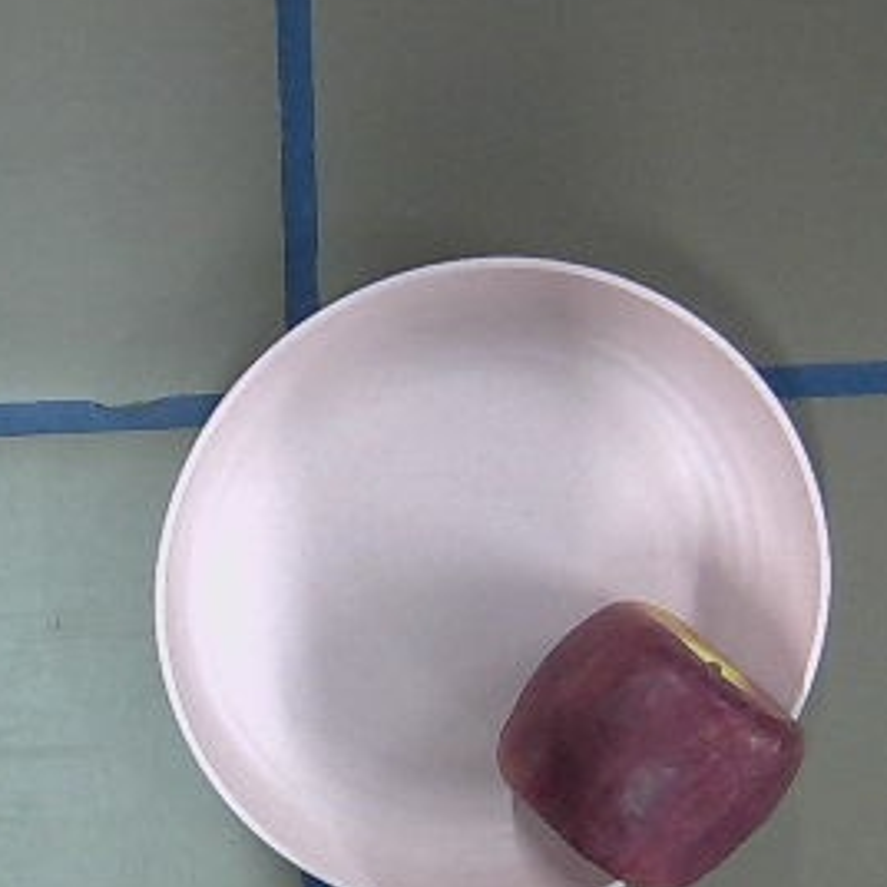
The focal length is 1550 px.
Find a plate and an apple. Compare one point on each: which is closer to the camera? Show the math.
Plate: pixel (491, 451), depth ≈ 46.3 cm
Apple: pixel (643, 749), depth ≈ 41.2 cm
Depths: 41.2 < 46.3
Closer to the camera: apple
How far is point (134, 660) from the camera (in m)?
0.48
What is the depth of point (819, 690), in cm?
48.8
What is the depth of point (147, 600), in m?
0.48
